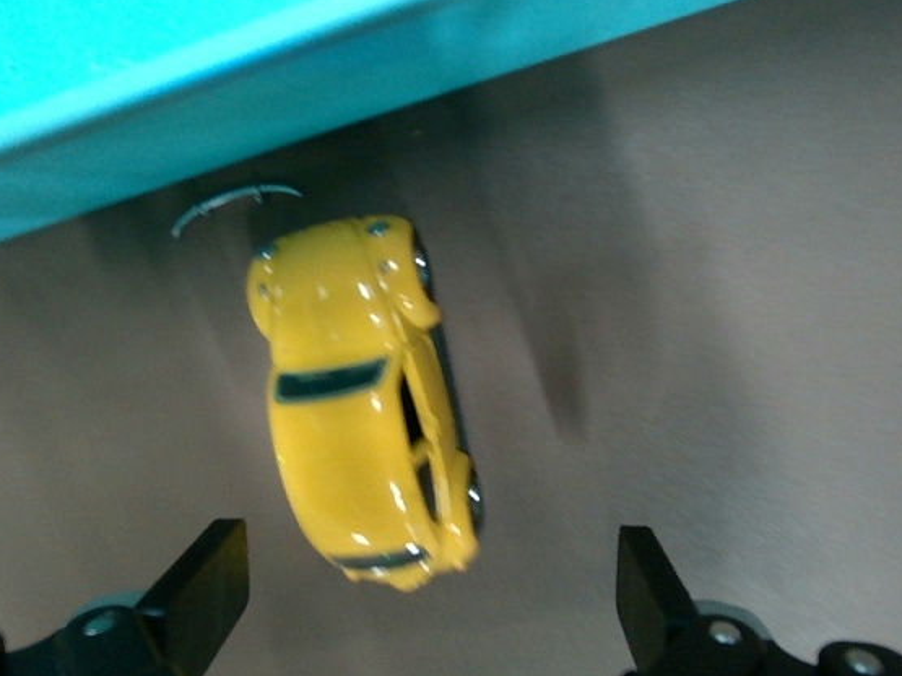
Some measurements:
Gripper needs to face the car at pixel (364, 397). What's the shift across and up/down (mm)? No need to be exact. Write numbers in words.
Left: sixteen millimetres / up: forty-five millimetres

